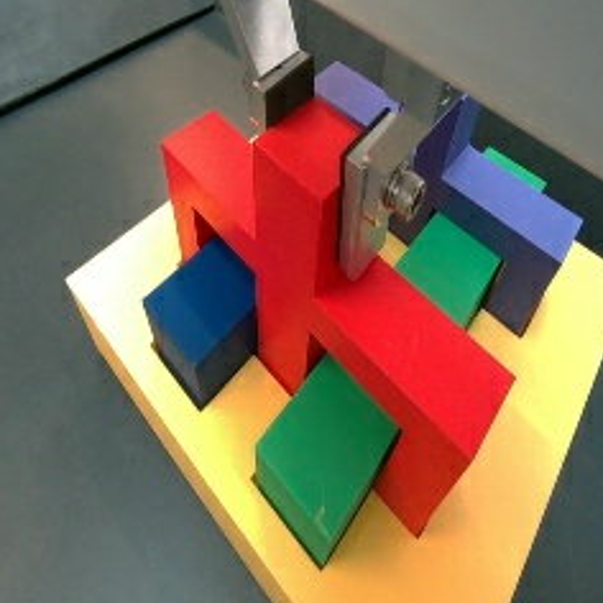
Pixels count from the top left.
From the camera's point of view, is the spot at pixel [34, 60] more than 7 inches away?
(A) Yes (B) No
(A) Yes

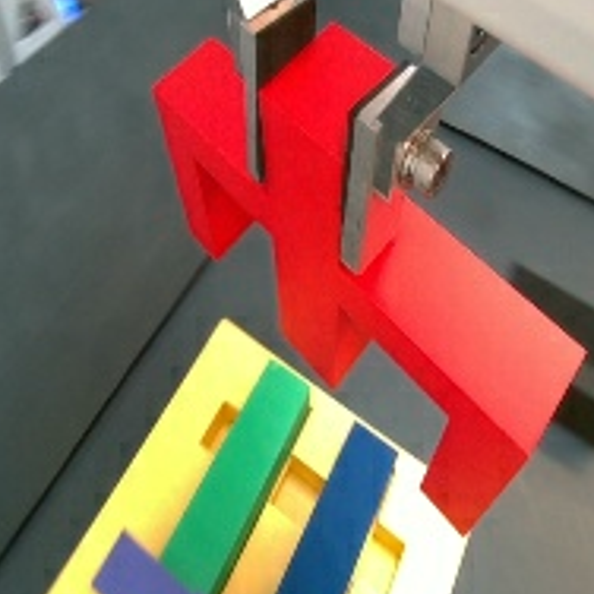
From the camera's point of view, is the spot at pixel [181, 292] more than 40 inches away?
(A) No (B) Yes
(A) No

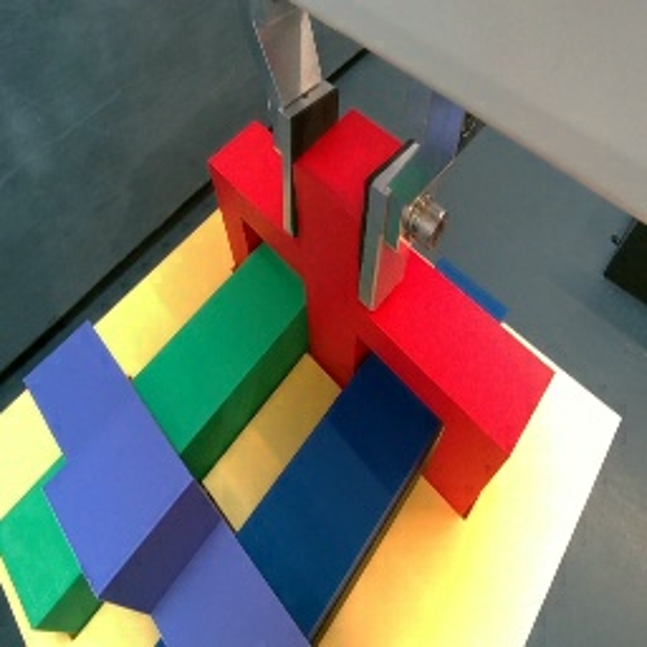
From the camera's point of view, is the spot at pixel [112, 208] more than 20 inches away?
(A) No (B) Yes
(A) No

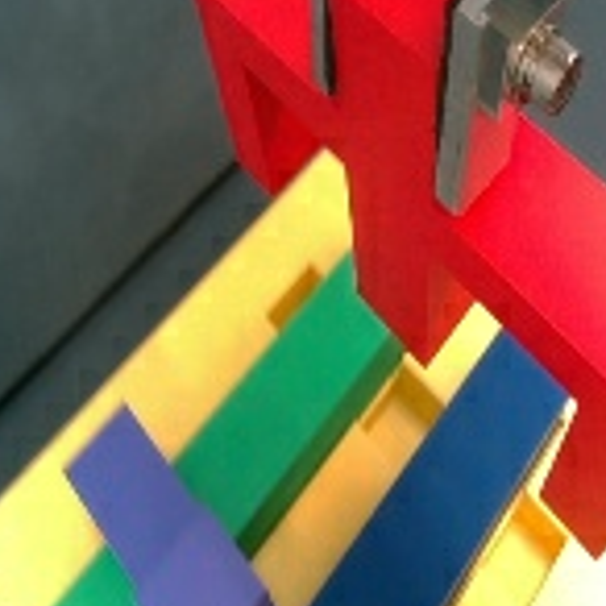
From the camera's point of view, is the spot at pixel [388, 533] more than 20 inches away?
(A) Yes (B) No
(B) No

